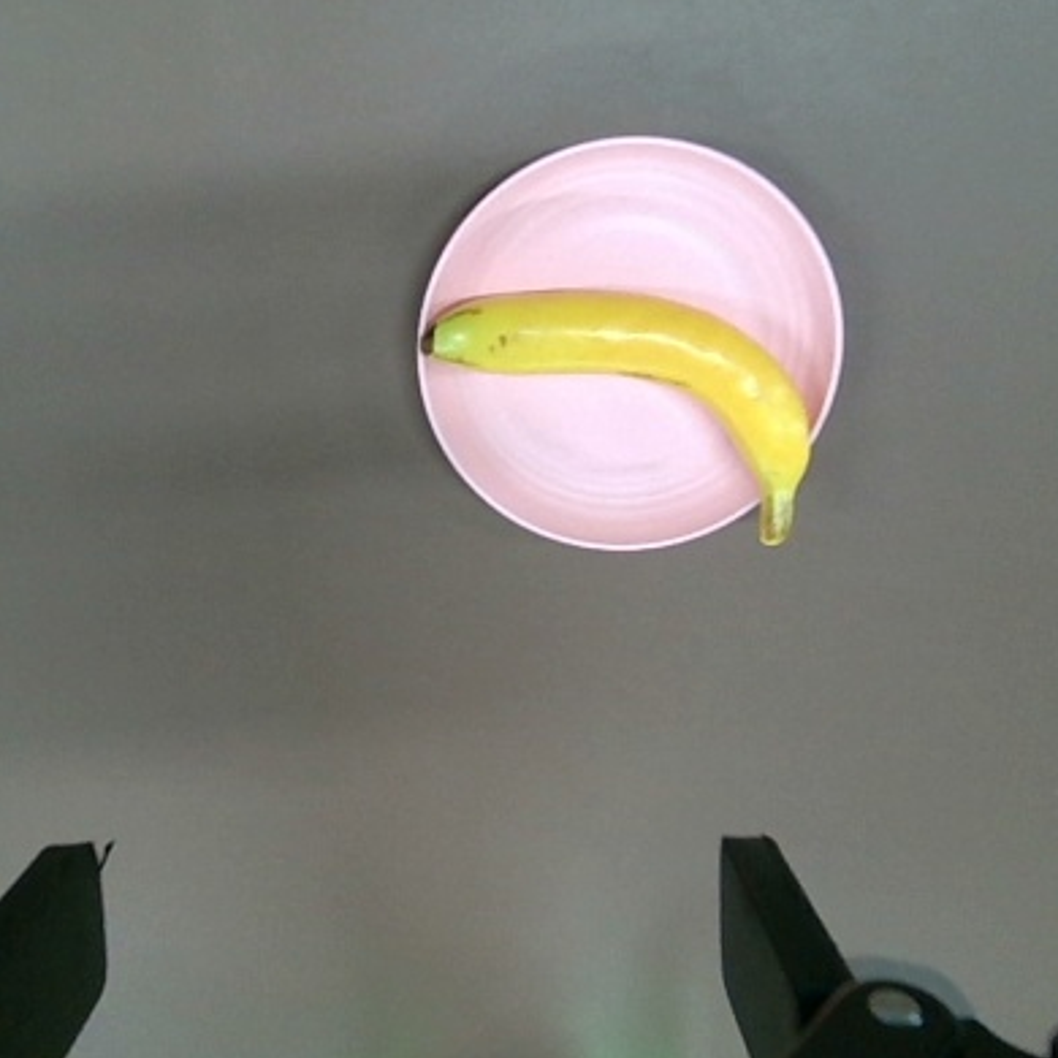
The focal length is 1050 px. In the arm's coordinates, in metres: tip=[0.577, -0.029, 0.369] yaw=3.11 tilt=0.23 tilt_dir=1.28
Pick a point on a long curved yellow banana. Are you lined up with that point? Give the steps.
Long curved yellow banana: at (628, 335)
Going straight down, the gripper lands at: (493, 361)
Offset right in the picture: about 0.061 m
Offset up in the picture: about 0.012 m
Picture right, in the arm's axes = (cos(yaw), sin(yaw)) = (cos(3.11), sin(3.11)) = (-1.000, 0.032)
Picture up, in the arm's axes = (-sin(yaw), cos(yaw)) = (-0.032, -1.000)
Move = offset right * picture right + offset up * picture up = 0.061 * (-1.000, 0.032) + 0.012 * (-0.032, -1.000) = (-0.061, -0.010) m
Goal = tip + move = (0.577, -0.029) + (-0.061, -0.010) = (0.516, -0.039) m
Length of the move = sqrt((-0.061)^2 + (-0.010)^2) = 0.062 m
Lined up (within 0.02 m)? 0.062 >= 0.02, so no
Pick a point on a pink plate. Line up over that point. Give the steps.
Pink plate: at (592, 459)
Going straight down, the gripper lands at: (493, 361)
Offset right in the picture: about 0.048 m
Offset up in the picture: about -0.057 m
Picture right, in the arm's axes = (cos(yaw), sin(yaw)) = (cos(3.11), sin(3.11)) = (-1.000, 0.032)
Picture up, in the arm's axes = (-sin(yaw), cos(yaw)) = (-0.032, -1.000)
Move = offset right * picture right + offset up * picture up = 0.048 * (-1.000, 0.032) + (-0.057) * (-0.032, -1.000) = (-0.046, 0.059) m
Goal = tip + move = (0.577, -0.029) + (-0.046, 0.059) = (0.531, 0.030) m
Length of the move = sqrt((-0.046)^2 + 0.059^2) = 0.075 m
Already lined up (within 0.02 m)? 0.075 >= 0.02, so no
